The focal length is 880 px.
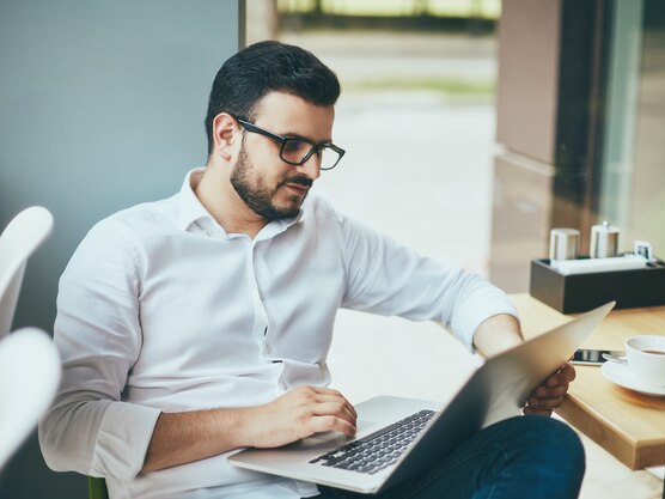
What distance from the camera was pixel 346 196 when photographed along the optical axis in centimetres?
595

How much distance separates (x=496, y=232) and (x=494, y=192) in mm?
181

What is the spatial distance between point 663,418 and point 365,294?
646 millimetres

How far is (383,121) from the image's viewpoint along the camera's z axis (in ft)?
30.7

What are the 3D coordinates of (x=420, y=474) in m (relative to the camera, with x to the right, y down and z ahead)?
(0.13, 0.34, 1.33)

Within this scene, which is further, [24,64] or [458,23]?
[458,23]

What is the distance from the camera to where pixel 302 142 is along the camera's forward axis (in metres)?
1.50

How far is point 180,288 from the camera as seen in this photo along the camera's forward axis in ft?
4.76

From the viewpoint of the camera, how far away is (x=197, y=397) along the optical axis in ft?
4.71

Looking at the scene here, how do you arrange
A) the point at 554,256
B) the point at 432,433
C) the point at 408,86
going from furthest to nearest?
the point at 408,86 > the point at 554,256 > the point at 432,433

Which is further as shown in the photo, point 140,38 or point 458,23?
point 458,23

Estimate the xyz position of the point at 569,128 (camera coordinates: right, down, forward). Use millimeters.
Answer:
(888, -452, 3280)

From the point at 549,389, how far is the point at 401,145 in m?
6.98

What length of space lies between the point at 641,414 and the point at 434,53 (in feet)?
27.5

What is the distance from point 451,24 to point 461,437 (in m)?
6.09

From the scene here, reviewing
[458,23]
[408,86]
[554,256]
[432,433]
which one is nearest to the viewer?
[432,433]

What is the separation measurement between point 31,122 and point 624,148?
2306mm

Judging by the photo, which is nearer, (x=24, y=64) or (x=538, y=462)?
(x=538, y=462)

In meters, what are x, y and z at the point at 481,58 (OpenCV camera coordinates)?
(1.79, -2.30, 10.53)

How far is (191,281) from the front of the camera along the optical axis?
4.81 ft

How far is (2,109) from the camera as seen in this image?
1590 mm

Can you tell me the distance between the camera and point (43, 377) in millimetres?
712

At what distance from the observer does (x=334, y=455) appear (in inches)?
50.1
